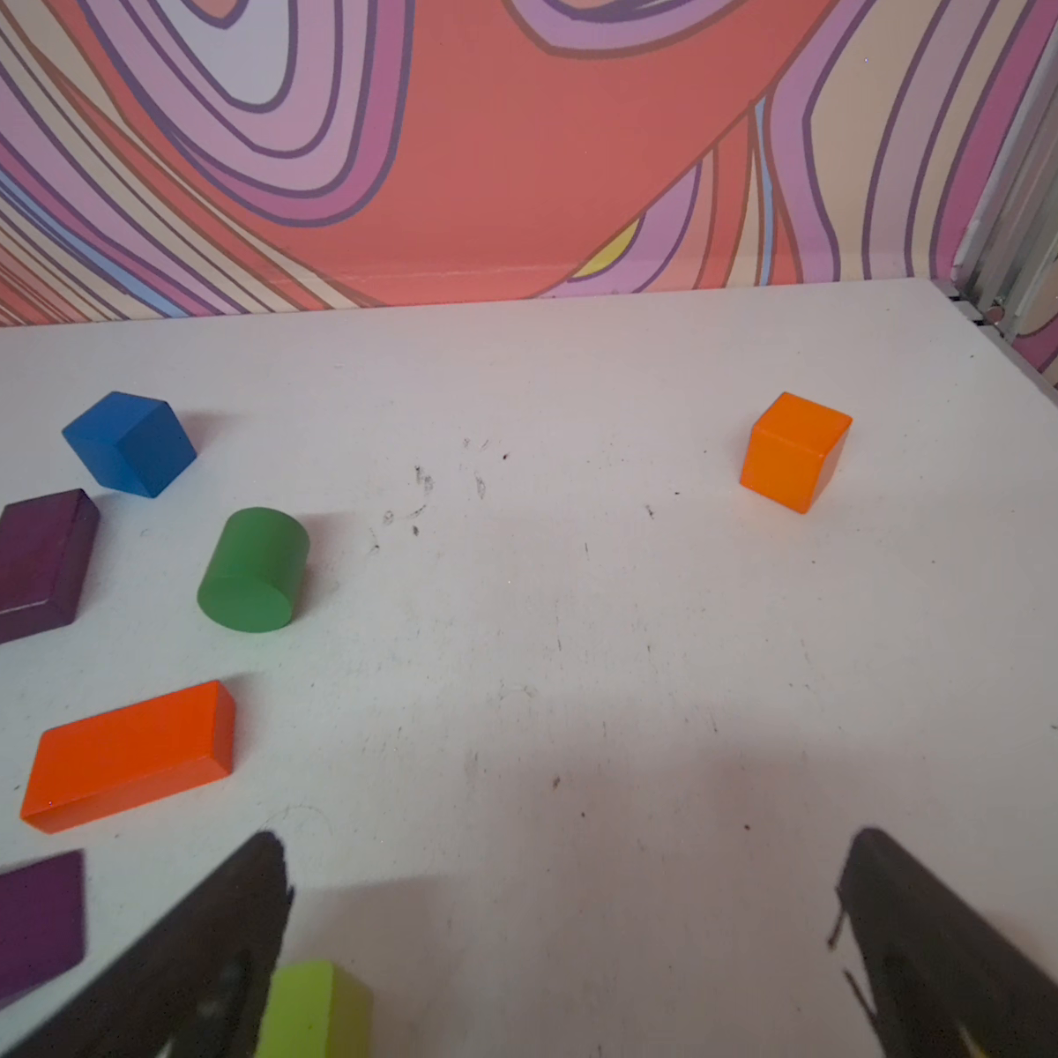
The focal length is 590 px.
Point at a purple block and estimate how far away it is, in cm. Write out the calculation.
Location: (24, 597)
Opposite edges: (7, 641), (69, 491)
Apparent size = √((69 − 7)² + (641 − 491)²) = 162 px
Real size ≈ 6.1 cm
Depth = focal length × real size ÷ apparent size = 590 × 6.1 ÷ 162 = 22.2 cm
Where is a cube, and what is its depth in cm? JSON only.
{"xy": [130, 443], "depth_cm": 24.9}
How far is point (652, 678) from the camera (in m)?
0.199
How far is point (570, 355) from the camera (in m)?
0.331
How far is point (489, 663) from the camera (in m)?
0.205
